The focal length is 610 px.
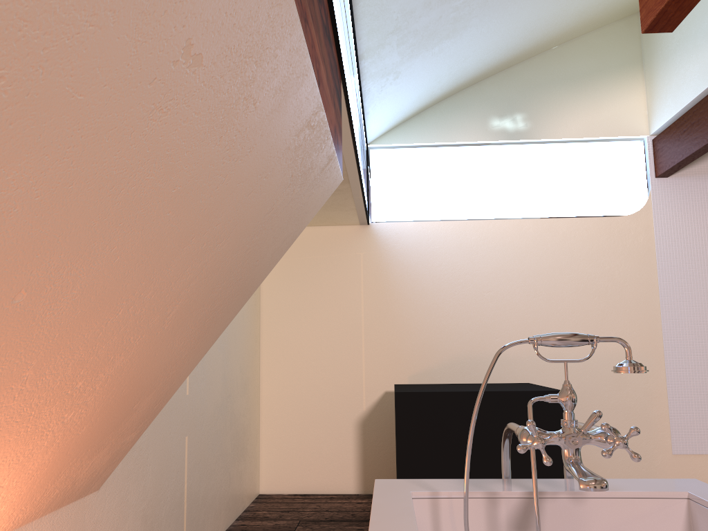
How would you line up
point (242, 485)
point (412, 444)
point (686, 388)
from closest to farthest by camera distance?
1. point (412, 444)
2. point (242, 485)
3. point (686, 388)

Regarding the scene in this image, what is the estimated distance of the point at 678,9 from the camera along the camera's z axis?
6.38 feet

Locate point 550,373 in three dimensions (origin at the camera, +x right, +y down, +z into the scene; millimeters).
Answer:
(1375, 585, 4282)

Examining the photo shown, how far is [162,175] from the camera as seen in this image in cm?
100

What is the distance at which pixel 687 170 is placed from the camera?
14.5 feet

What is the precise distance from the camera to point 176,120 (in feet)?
3.08

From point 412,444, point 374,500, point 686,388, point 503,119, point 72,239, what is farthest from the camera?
point 503,119

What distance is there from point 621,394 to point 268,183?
359 cm

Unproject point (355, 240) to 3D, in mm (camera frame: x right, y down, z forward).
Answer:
(13, -364, 4477)

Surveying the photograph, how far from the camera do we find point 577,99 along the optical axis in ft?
14.9

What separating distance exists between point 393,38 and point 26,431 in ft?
9.16

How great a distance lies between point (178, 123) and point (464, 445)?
8.62 ft

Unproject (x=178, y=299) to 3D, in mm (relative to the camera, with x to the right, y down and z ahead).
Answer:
(-413, 23, 1445)

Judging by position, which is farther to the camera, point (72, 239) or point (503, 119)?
point (503, 119)

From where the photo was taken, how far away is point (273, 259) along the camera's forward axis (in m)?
1.93

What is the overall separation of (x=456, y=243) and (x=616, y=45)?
1944 mm

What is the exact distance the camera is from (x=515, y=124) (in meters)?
4.55

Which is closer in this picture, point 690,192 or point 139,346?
point 139,346

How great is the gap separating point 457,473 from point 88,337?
2432 millimetres

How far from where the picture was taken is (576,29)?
4486 mm

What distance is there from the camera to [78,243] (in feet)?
3.02

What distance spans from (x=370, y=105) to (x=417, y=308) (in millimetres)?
1432

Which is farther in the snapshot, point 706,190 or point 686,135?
point 706,190
